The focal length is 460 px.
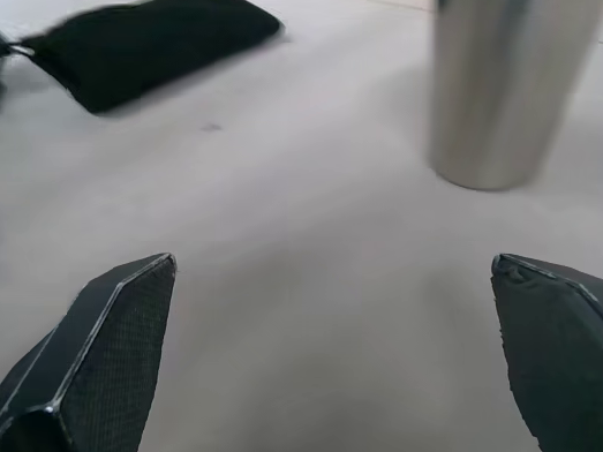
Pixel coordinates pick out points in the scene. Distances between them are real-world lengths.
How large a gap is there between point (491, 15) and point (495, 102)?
1.12 inches

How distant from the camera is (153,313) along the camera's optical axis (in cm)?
8.6

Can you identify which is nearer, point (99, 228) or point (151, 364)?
point (151, 364)

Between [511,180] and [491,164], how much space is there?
1.2cm

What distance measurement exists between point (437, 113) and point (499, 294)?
0.096 meters

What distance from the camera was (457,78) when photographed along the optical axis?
0.160m

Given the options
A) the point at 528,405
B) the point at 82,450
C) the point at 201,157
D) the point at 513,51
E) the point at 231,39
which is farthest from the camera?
the point at 231,39

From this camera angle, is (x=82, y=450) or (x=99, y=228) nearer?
(x=82, y=450)

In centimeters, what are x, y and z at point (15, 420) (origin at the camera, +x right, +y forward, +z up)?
(-3.5, 5.3, -2.4)

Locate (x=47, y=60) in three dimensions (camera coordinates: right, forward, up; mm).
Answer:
(-157, 273, 103)

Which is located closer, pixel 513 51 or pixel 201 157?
pixel 513 51

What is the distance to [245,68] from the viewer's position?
0.281m

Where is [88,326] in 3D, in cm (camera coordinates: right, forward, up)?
(-3.1, 6.5, -1.5)

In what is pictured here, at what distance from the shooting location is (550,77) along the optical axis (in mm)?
150

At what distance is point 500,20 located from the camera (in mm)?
140

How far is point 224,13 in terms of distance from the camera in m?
0.304

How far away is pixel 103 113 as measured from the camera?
25.0cm

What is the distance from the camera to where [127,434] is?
7.0 cm

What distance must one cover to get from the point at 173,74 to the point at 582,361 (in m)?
0.264

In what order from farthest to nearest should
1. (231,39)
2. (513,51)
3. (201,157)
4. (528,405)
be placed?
(231,39)
(201,157)
(513,51)
(528,405)

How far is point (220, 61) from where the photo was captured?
11.47 inches

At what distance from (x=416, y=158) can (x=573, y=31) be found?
0.230 feet

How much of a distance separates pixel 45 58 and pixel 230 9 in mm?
123
